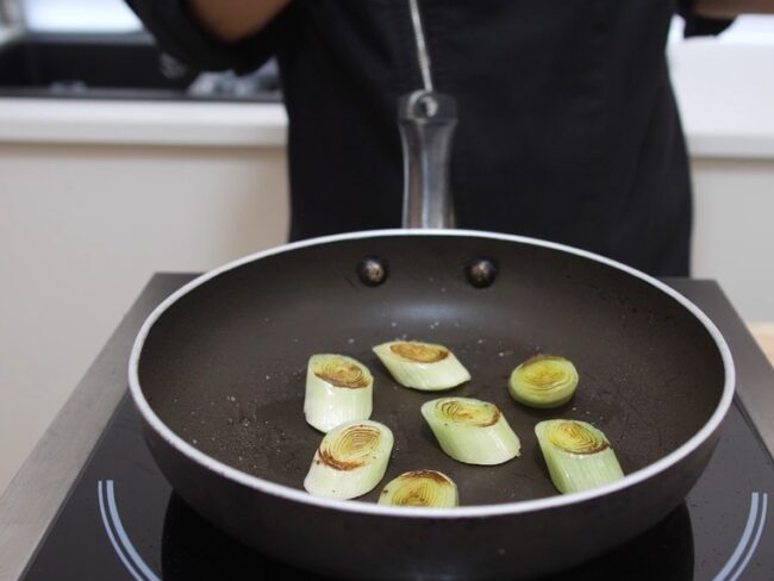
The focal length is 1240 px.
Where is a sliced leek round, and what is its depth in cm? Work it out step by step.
Position in the image: (422, 366)
Opposite edges: (373, 350), (469, 379)
Apparent span = sqrt((469 - 373)**2 + (379 - 350)**2) = 100 px
True span ~ 5.0 cm
Distance from the camera = focal length * true span / apparent span = 1240 * 5.0 / 100 = 62.0 cm
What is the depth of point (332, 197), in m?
0.873
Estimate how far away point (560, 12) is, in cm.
80.1
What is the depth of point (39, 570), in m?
0.494
